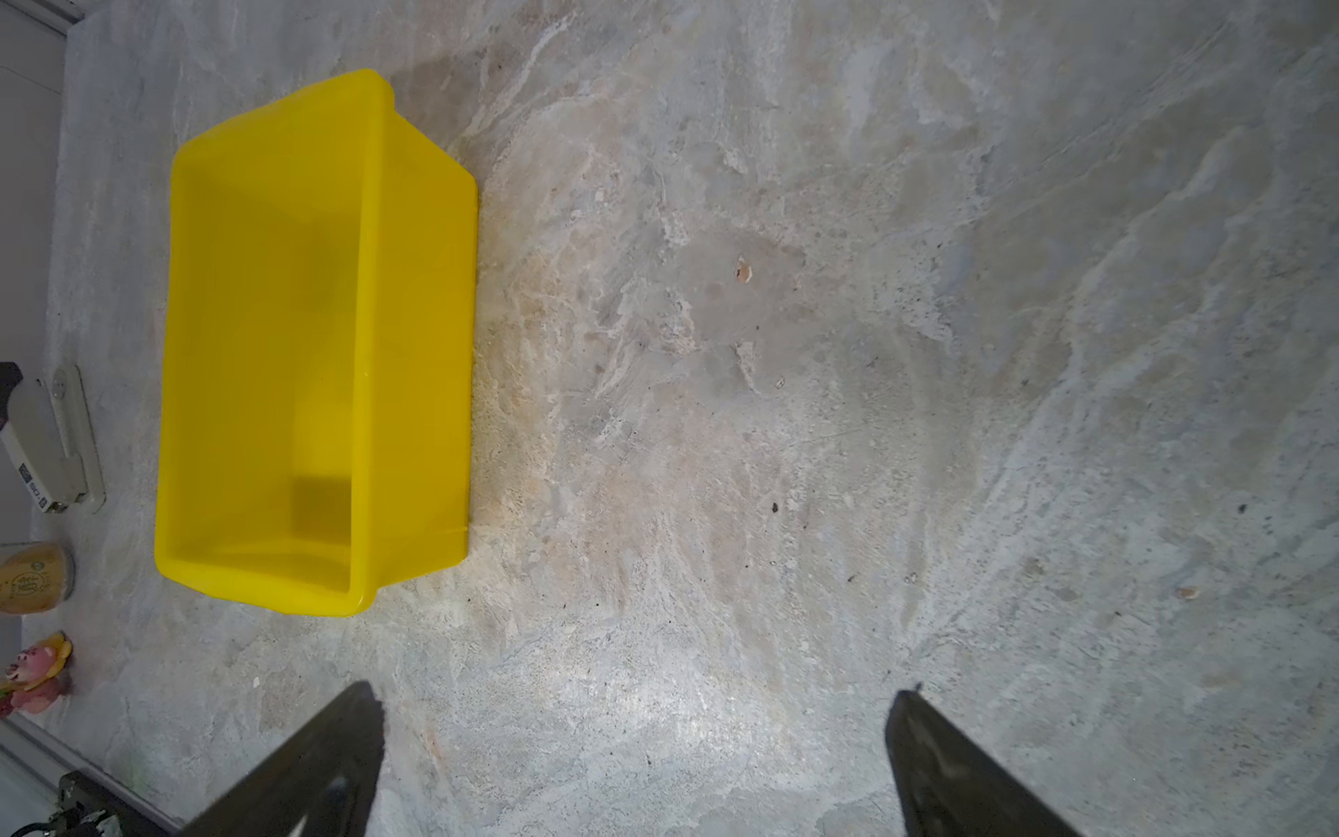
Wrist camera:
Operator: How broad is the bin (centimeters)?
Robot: ~18.5 cm.
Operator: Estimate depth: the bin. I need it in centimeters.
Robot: ~34.3 cm.
